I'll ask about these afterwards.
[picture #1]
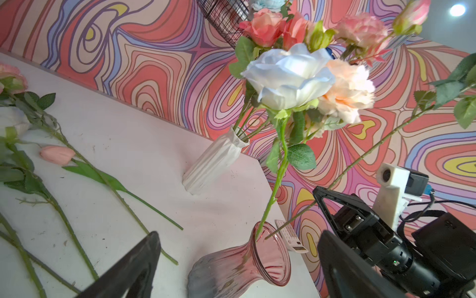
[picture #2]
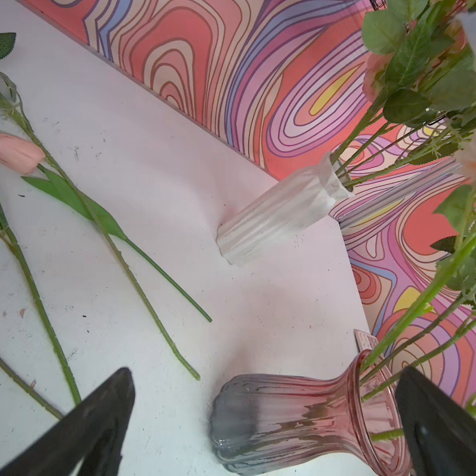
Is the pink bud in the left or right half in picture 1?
Left.
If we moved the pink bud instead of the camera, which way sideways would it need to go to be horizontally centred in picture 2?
Right.
